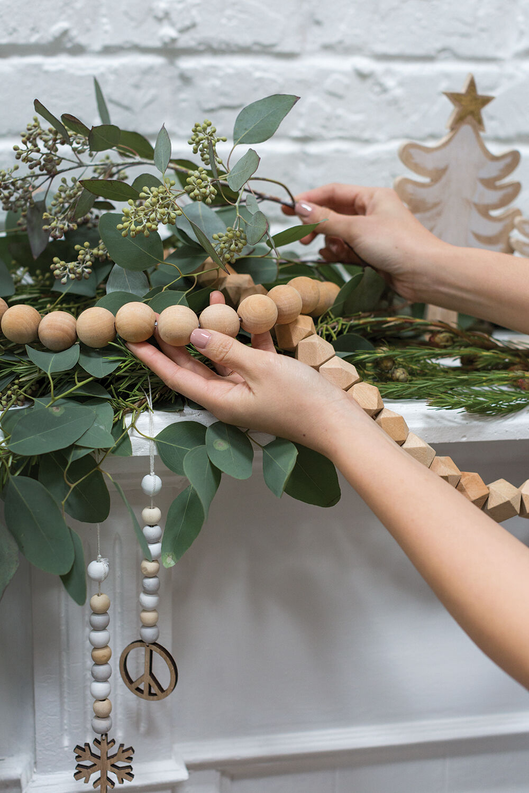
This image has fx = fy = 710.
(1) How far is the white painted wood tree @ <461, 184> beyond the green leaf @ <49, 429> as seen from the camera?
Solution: 0.247 meters
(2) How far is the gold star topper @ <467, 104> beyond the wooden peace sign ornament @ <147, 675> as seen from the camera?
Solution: 0.161 meters
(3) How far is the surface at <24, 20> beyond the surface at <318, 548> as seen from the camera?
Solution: 0.098 meters
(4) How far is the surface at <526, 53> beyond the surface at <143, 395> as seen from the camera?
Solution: 0.277 meters
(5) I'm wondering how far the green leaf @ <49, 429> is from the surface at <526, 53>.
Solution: 0.695 meters
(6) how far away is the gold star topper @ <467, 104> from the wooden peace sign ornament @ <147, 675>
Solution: 0.603 meters
